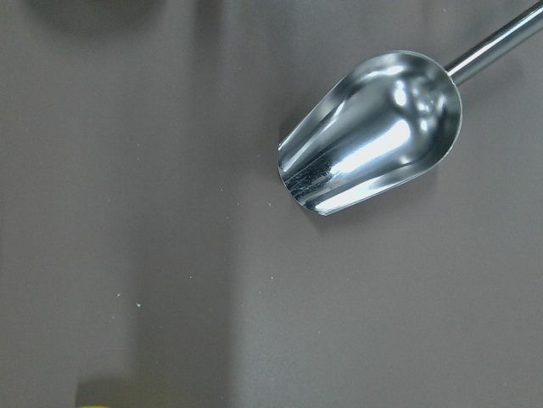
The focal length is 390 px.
| 3D dist the metal scoop at (373, 131) to pixel (340, 294) | 0.14 m |
| range pixel (124, 345) to pixel (90, 199) | 0.13 m |
| lens-to-metal scoop at (373, 131) distance | 0.31 m |
| Euclidean pixel (459, 206)–pixel (62, 194) | 0.34 m |
| pixel (180, 337)–pixel (8, 325) distance | 0.15 m |
| pixel (8, 325) depth from viewpoint | 0.34 m |
| sensor-to-pixel (62, 194) distance | 0.34 m |
